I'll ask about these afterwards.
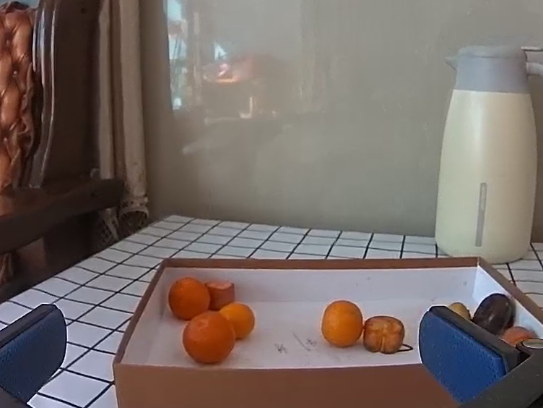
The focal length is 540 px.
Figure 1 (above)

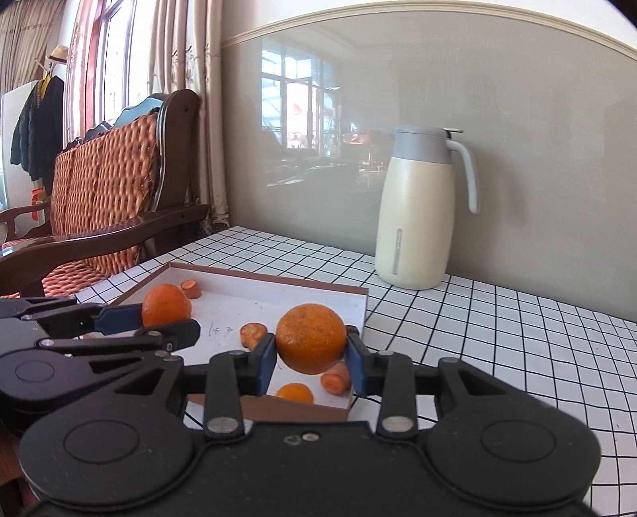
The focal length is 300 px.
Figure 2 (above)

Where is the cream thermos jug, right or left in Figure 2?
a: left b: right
b
